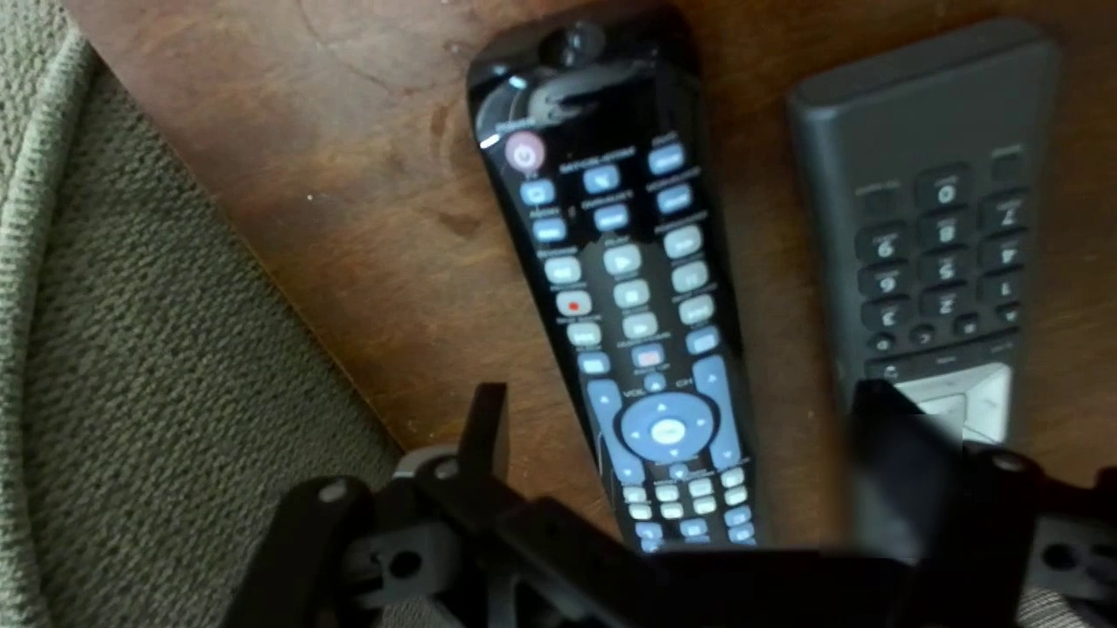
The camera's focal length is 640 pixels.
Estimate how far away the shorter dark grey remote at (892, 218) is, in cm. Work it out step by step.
Real size ~ 4.7 cm
Edge pixels: (811, 209), (1034, 234)
Size in the image = sqrt((1034 - 811)**2 + (234 - 209)**2) = 224 px
Distance from the camera = focal length * real size / size in the image = 640 * 4.7 / 224 = 13.4 cm
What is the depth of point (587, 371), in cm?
16.4
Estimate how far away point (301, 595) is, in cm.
8.5
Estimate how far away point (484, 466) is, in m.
0.12
